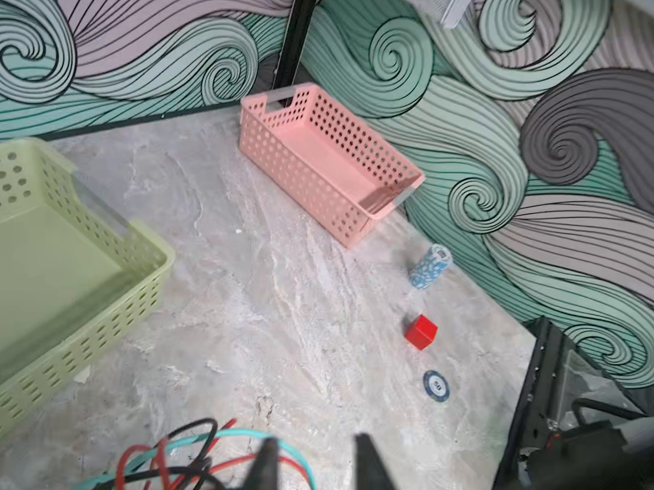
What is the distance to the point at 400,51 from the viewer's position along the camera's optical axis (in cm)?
62.3

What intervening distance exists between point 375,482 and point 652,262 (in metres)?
0.668

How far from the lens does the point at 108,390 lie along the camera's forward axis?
295 mm

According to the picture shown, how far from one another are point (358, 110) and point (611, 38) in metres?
0.404

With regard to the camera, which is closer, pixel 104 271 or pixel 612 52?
pixel 104 271

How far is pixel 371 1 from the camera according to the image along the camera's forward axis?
62.1 centimetres

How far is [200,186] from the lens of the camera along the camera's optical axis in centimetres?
49.7

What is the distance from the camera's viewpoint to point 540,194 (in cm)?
57.8

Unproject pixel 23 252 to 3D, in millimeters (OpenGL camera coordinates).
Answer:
(-327, -8, -338)

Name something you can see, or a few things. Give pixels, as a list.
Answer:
- red strand [232, 464]

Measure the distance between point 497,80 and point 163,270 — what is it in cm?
57.0

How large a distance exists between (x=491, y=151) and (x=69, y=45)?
26.08 inches

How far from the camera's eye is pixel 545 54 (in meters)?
0.507

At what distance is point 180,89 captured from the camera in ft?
1.969

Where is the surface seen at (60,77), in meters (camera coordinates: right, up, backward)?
(-0.368, 0.216, -0.447)

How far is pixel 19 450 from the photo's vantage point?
0.813 feet

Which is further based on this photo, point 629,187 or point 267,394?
point 629,187

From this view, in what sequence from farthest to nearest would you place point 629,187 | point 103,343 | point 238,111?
1. point 238,111
2. point 629,187
3. point 103,343
